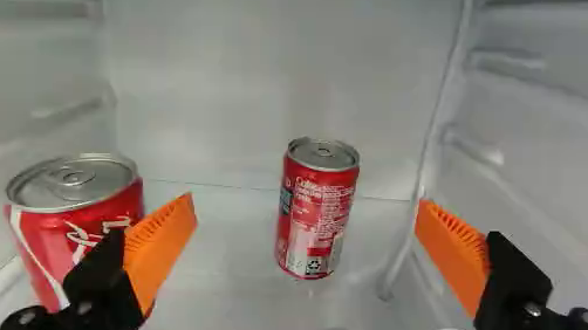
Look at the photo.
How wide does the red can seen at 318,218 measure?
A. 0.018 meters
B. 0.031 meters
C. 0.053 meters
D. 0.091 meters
C
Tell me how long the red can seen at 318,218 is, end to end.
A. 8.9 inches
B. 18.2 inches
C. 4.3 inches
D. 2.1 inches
C
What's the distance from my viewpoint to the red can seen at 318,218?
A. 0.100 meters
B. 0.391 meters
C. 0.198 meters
C
